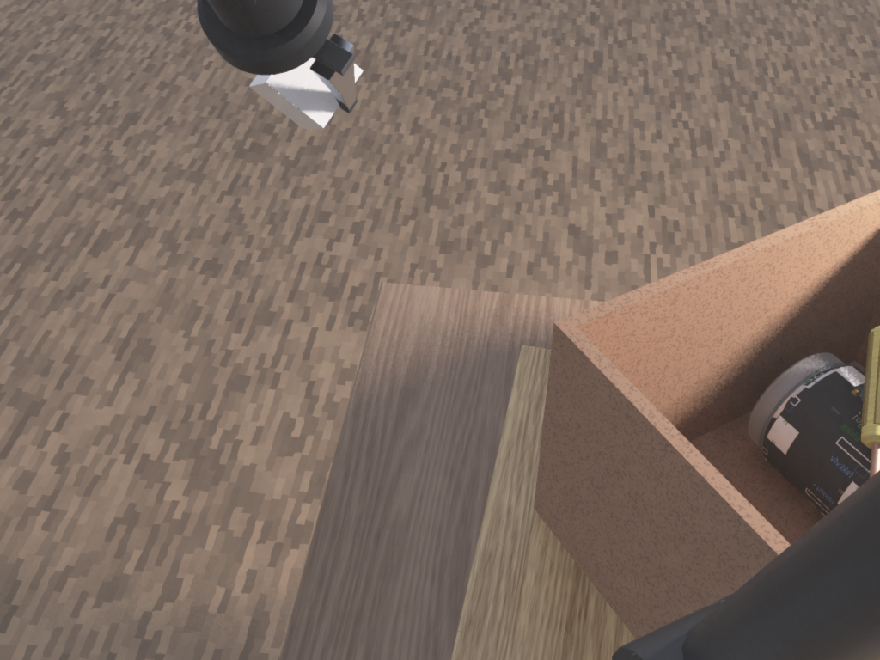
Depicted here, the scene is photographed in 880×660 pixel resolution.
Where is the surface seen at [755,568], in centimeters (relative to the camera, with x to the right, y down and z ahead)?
(14.5, 10.9, 44.7)

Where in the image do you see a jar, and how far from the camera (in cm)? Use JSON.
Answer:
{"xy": [815, 429], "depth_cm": 60.7}

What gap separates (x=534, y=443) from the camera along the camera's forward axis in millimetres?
694

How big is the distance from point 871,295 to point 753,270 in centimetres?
15.8

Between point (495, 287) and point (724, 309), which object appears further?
point (495, 287)

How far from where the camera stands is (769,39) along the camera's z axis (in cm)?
255.9

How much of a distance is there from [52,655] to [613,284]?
1.13m

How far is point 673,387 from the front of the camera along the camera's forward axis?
631mm

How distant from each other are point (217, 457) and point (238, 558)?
0.20 m

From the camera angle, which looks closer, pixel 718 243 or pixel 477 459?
pixel 477 459

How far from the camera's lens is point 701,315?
59.5 centimetres

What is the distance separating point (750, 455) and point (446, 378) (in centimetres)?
22.7

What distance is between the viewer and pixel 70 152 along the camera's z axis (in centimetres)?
216.8

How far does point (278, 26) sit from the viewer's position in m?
0.53

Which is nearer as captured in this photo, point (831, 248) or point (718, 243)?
point (831, 248)

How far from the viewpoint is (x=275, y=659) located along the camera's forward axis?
50.68 inches

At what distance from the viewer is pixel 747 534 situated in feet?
1.45

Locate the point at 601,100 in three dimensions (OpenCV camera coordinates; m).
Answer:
(0.388, -0.548, 2.331)
